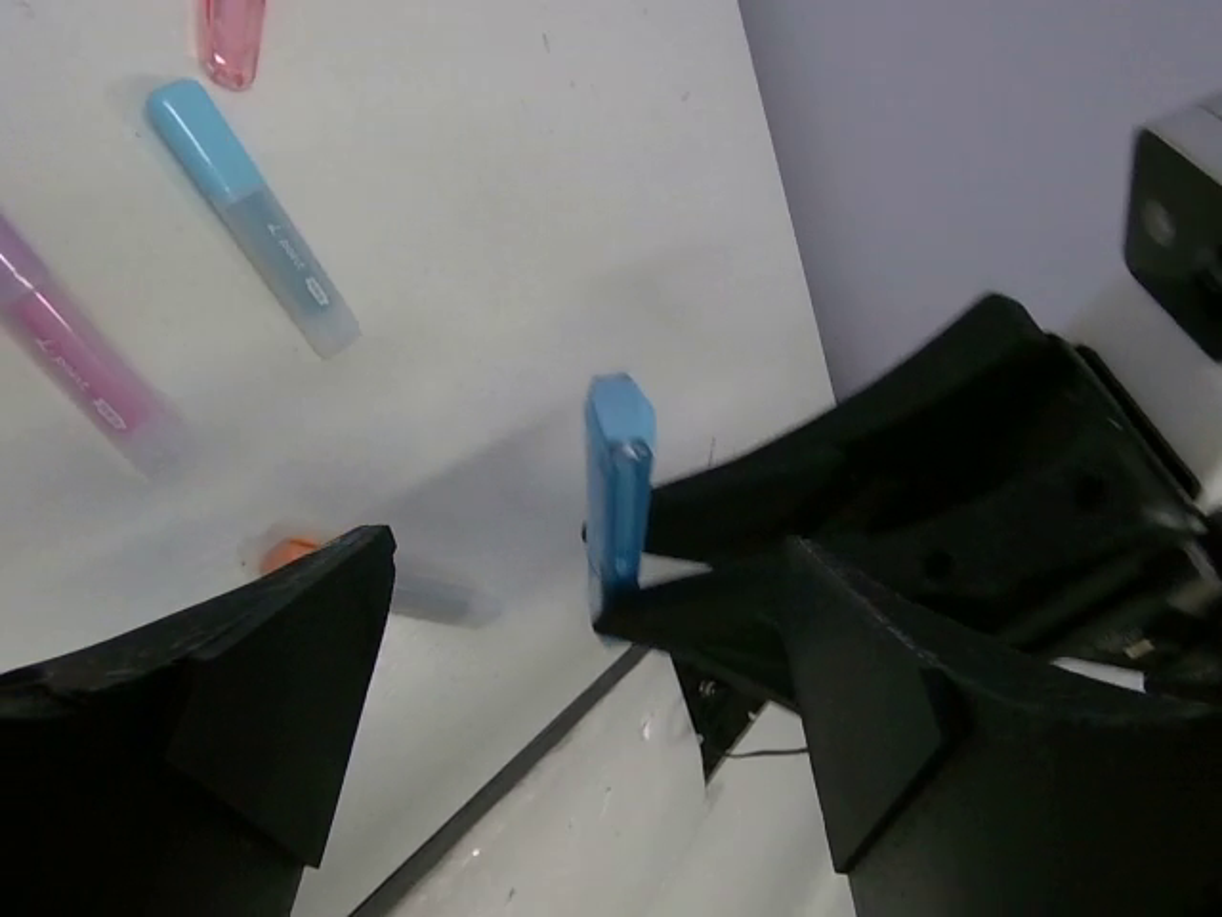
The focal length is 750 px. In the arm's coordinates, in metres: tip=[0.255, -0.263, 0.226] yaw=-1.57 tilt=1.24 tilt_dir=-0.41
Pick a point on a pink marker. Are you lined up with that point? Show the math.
Pink marker: at (125, 409)
Going straight down, the gripper lands at: (179, 567)
Gap right in the picture ≈ -0.030 m
Gap up in the picture ≈ 0.054 m
Picture right, in the arm's axes = (cos(yaw), sin(yaw)) = (cos(-1.57), sin(-1.57)) = (0.001, -1.000)
Picture up, in the arm's axes = (-sin(yaw), cos(yaw)) = (1.000, 0.001)
Move = gap right × picture right + gap up × picture up = -0.030 × (0.001, -1.000) + 0.054 × (1.000, 0.001) = (0.054, 0.030) m
Goal = tip + move = (0.255, -0.263) + (0.054, 0.030) = (0.309, -0.233) m
Length of the move = √(0.054² + 0.030²) = 0.062 m
Lined up (within 0.02 m)? 0.062 ≥ 0.02, so no
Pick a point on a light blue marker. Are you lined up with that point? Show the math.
Light blue marker: at (184, 115)
Going straight down, the gripper lands at: (179, 567)
Gap right in the picture ≈ -0.024 m
Gap up in the picture ≈ 0.170 m
Picture right, in the arm's axes = (cos(yaw), sin(yaw)) = (cos(-1.57), sin(-1.57)) = (0.001, -1.000)
Picture up, in the arm's axes = (-sin(yaw), cos(yaw)) = (1.000, 0.001)
Move = gap right × picture right + gap up × picture up = -0.024 × (0.001, -1.000) + 0.170 × (1.000, 0.001) = (0.170, 0.024) m
Goal = tip + move = (0.255, -0.263) + (0.170, 0.024) = (0.425, -0.239) m
Length of the move = √(0.170² + 0.024²) = 0.172 m
Lined up (within 0.02 m)? 0.172 ≥ 0.02, so no
